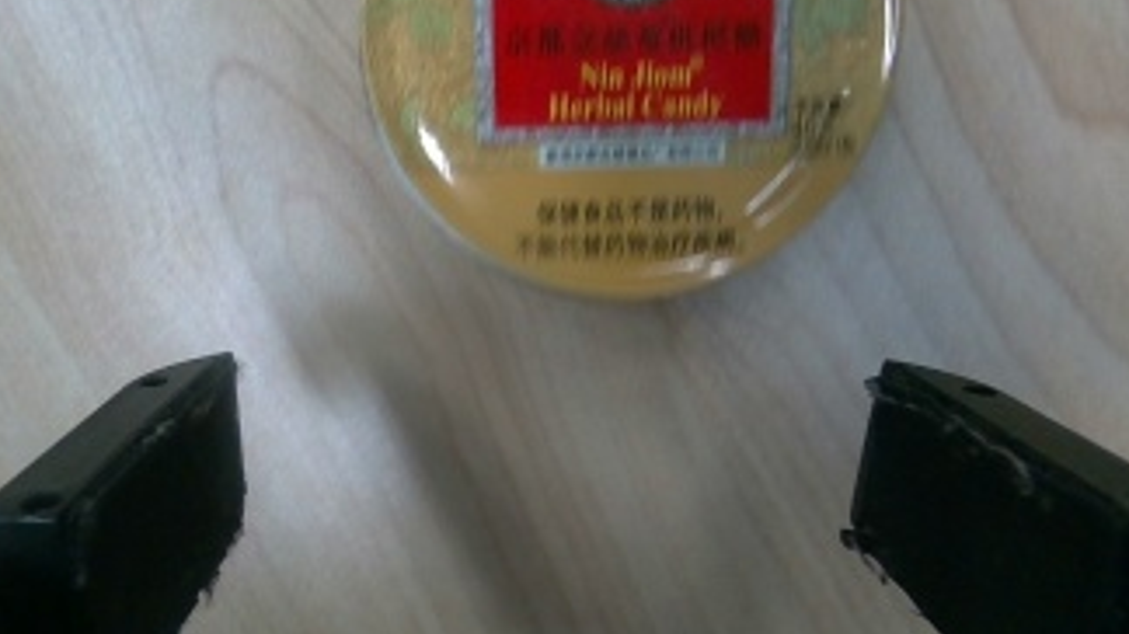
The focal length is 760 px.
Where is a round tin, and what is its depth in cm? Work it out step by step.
Position in the image: (628, 92)
Edges: (381, 121), (876, 121)
Span in the image = 876 - 381 = 495 px
Real span ≈ 6.6 cm
Distance = focal length × real span / span in the image = 760 × 6.6 / 495 = 10.1 cm
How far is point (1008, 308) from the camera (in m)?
0.129
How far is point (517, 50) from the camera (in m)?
0.098
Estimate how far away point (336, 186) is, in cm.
12.3
